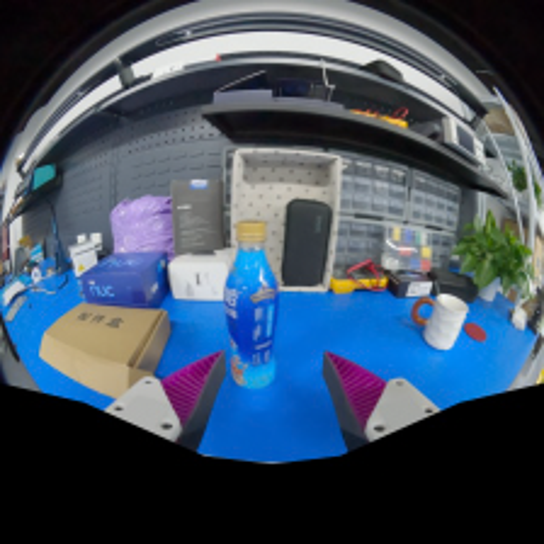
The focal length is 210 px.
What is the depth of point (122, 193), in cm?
70.6
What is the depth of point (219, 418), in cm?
20.6
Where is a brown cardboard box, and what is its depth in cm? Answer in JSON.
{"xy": [103, 346], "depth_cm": 20.6}
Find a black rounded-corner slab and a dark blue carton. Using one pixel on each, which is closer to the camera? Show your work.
Black rounded-corner slab: pixel (307, 244), depth ≈ 50.2 cm
Dark blue carton: pixel (122, 280), depth ≈ 36.0 cm
Comparison: 36.0 < 50.2
Answer: dark blue carton
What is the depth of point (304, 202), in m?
0.47
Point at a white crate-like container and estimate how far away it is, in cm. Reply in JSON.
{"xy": [285, 214], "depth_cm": 51.0}
